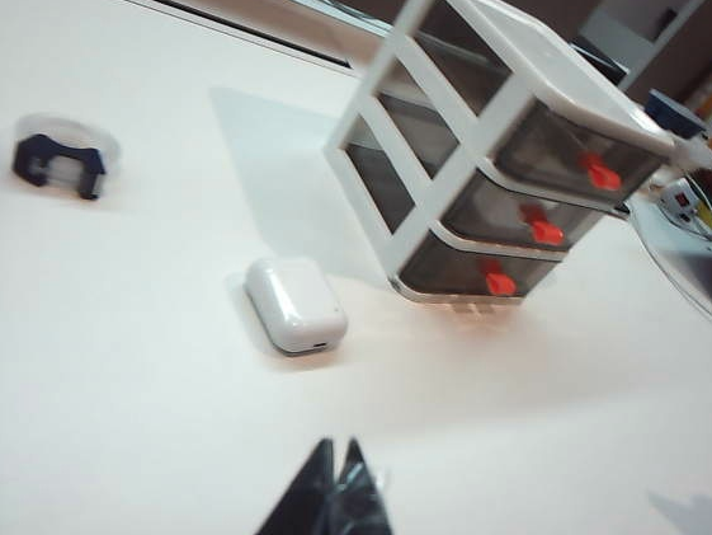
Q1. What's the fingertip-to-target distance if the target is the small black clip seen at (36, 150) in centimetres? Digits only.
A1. 25.2

